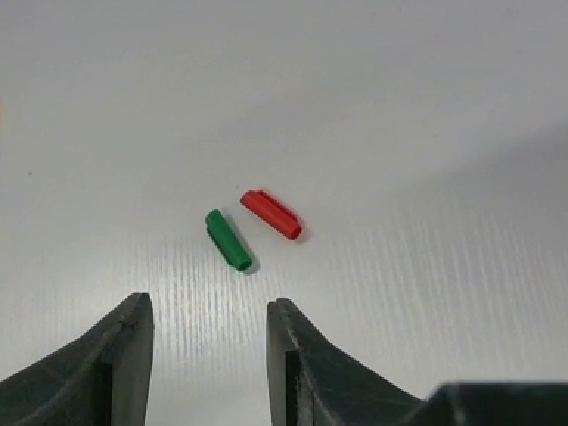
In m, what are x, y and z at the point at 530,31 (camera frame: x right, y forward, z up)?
(0.134, 0.334, 0.099)

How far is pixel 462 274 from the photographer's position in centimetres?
30.3

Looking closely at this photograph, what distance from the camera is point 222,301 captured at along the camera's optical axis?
345mm

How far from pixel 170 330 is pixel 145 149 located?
0.436 ft

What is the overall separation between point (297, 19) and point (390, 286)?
194mm

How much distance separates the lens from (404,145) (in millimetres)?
338

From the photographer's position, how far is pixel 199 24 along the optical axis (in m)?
0.427

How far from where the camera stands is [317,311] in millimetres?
323

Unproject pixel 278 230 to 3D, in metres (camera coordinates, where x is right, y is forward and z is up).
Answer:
(-0.004, 0.342, -0.011)

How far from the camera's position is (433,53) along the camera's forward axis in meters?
0.351

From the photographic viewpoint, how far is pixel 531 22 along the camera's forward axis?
0.336 metres

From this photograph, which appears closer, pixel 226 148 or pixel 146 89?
pixel 226 148

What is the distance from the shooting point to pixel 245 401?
0.319 meters

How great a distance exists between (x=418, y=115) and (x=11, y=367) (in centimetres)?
31.6

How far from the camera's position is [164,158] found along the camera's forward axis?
1.304 ft

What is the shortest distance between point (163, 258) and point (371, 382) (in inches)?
11.66

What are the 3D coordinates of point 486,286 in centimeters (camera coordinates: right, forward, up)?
(10.0, 29.7, -3.7)

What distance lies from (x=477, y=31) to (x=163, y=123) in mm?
209

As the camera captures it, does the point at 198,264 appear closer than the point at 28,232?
Yes

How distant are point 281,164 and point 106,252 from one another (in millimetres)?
135

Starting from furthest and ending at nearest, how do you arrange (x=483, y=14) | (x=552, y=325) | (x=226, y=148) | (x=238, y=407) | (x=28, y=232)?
(x=28, y=232)
(x=226, y=148)
(x=483, y=14)
(x=238, y=407)
(x=552, y=325)

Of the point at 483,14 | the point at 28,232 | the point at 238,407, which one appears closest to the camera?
the point at 238,407
